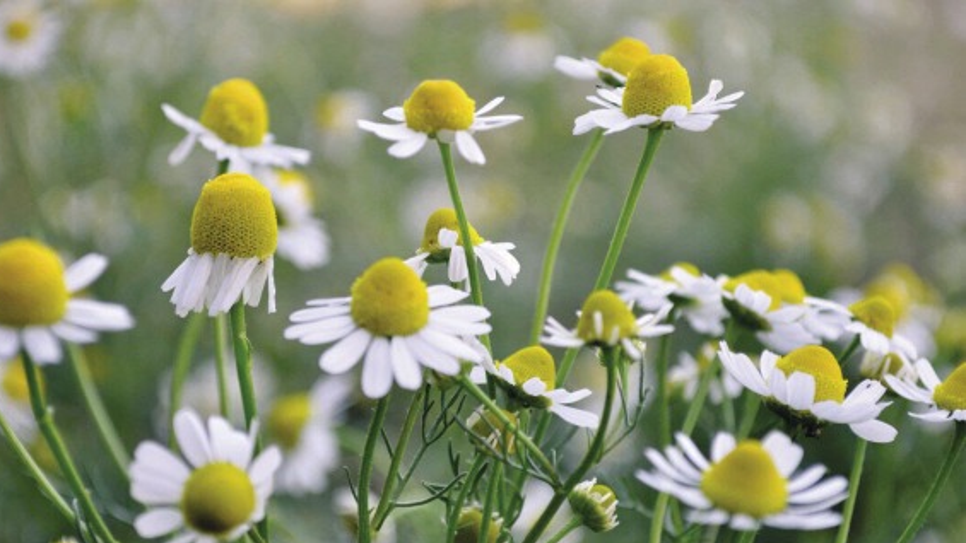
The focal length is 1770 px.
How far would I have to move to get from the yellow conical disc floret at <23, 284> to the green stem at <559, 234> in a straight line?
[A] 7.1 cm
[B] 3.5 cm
[A]
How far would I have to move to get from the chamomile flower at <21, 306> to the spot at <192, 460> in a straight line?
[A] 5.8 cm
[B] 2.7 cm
[B]
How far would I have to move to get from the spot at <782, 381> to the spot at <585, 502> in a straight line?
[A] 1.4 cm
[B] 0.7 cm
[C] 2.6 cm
[C]
